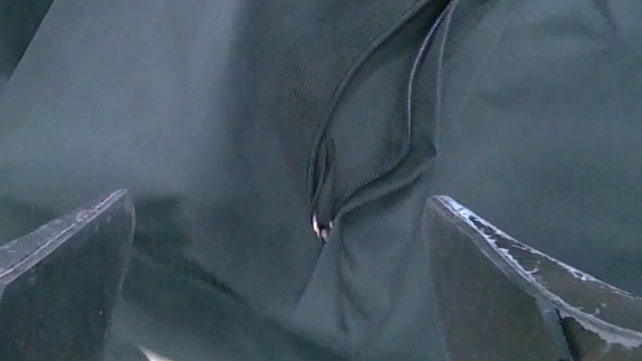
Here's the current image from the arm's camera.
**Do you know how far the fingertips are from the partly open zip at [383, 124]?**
~15 centimetres

